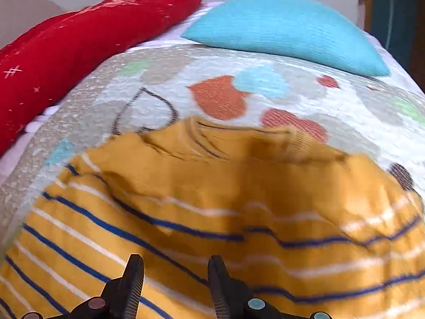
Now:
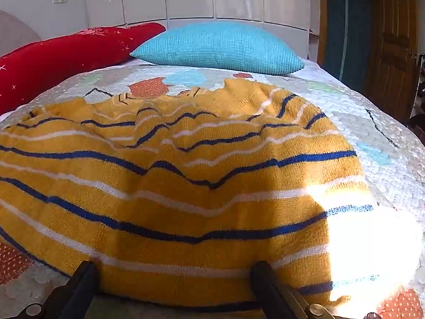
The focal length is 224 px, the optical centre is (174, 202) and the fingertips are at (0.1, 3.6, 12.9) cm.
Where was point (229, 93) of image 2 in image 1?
[351, 183]
